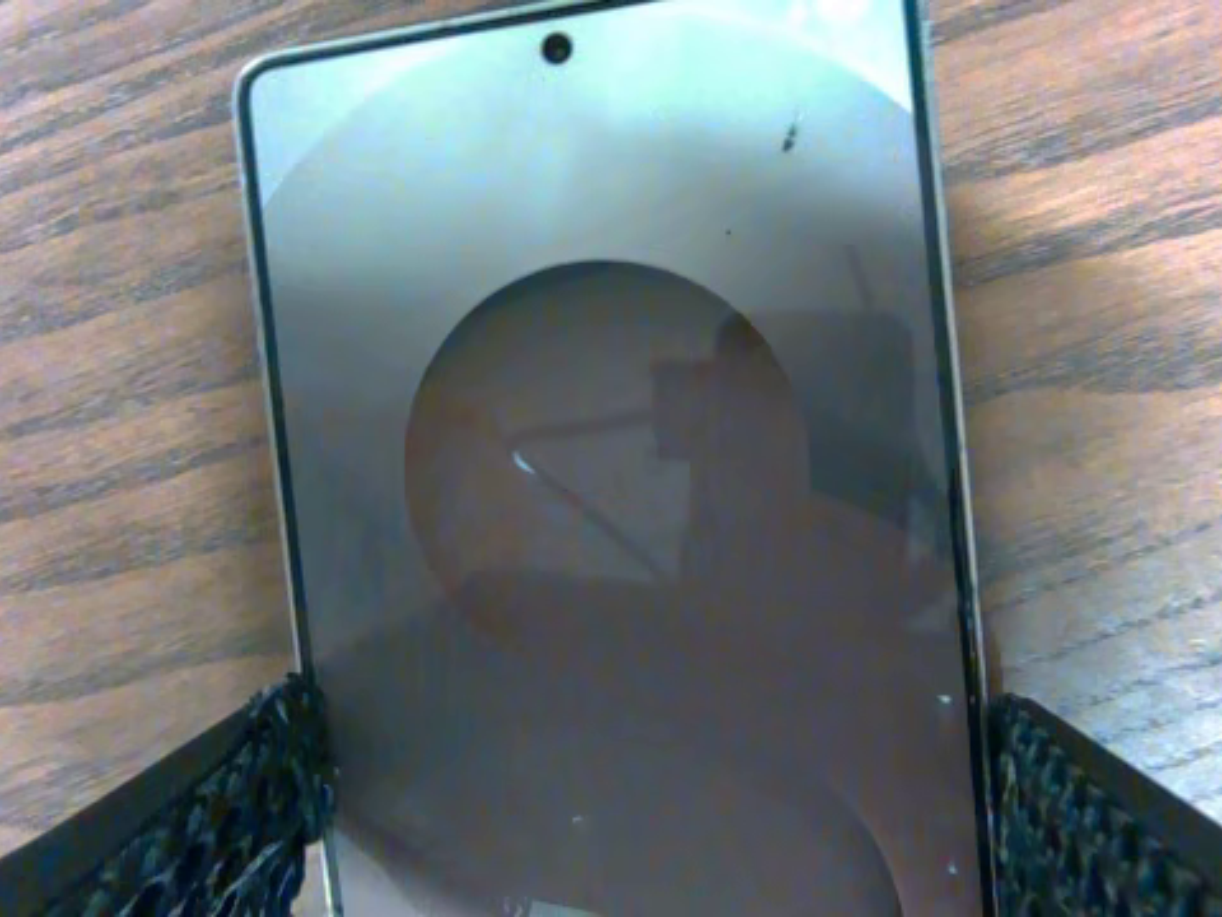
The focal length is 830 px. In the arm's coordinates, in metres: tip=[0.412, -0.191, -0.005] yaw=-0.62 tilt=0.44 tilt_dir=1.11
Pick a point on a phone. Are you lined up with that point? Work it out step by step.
Phone: at (602, 383)
Spot straight below the gripper: (647, 752)
Error right in the picture ≈ -0.005 m
Error up in the picture ≈ 0.042 m
Picture right, in the arm's axes = (cos(yaw), sin(yaw)) = (cos(-0.62), sin(-0.62)) = (0.814, -0.581)
Picture up, in the arm's axes = (-sin(yaw), cos(yaw)) = (0.581, 0.814)
Move = error right · picture right + error up · picture up = -0.005 · (0.814, -0.581) + 0.042 · (0.581, 0.814) = (0.020, 0.037) m
Goal = tip + move = (0.412, -0.191) + (0.020, 0.037) = (0.432, -0.154) m
Length of the move = √(0.020² + 0.037²) = 0.042 m
Lined up (within 0.02 m)? 0.042 ≥ 0.02, so no
